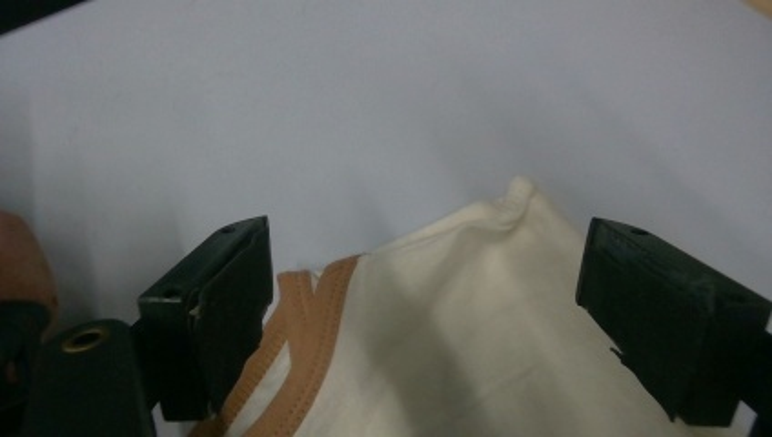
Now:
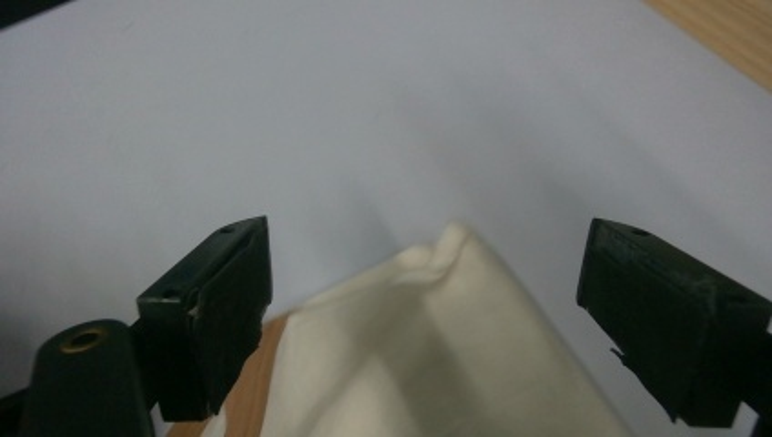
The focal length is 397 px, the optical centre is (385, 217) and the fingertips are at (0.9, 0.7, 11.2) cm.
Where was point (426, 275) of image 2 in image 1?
[495, 226]
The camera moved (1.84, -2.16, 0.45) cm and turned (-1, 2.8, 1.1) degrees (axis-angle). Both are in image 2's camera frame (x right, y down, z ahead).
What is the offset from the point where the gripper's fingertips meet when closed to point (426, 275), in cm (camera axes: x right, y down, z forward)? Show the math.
Match in image 1: (495, 226)
Lens distortion: small
Without the rotation = (495, 226) rotated by (1, -2.8, -1.1) degrees = (474, 217)
Disparity in y = 217 - 275 = -58 px
Pixels from centre = 217 - 217 = 0 px
Depth = (focal length * move down - pixels from centre * move ahead) / disparity = (397 * (-2.16) - 0 * 0.45) / (-58) = (-857.52 - 0) / (-58) = -857.52 / (-58) = 14.8 cm
Right of the camera = (x - centre x) * depth / focal length = (426 - 385) * 14.8 / 397 = 1.5 cm
Down from the camera = (y - centre y) * depth / focal length = (275 - 217) * 14.8 / 397 = 2.2 cm
Offset = (right, down, depth) - fingertips = (1.5, 2.2, 14.8) - (0.9, 0.7, 11.2) = (0.6, 1.5, 3.6) cm
Would the fingertips close on that exact spot? no
